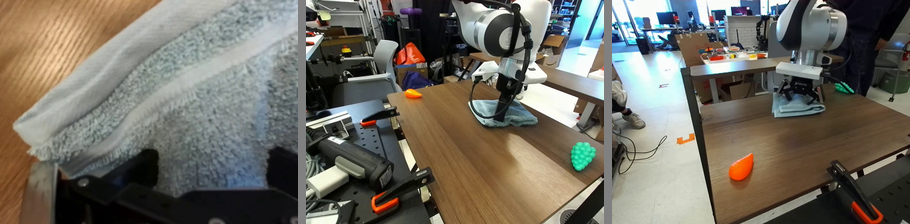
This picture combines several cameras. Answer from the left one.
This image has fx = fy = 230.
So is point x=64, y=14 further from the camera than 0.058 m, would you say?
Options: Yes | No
Yes

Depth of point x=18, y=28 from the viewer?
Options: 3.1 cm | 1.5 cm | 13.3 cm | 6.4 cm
13.3 cm

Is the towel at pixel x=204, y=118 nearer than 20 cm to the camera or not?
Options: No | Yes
Yes

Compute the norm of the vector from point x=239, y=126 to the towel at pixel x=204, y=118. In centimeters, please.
2.2 cm.

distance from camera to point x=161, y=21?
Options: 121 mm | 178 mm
121 mm

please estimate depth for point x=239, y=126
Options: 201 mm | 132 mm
132 mm

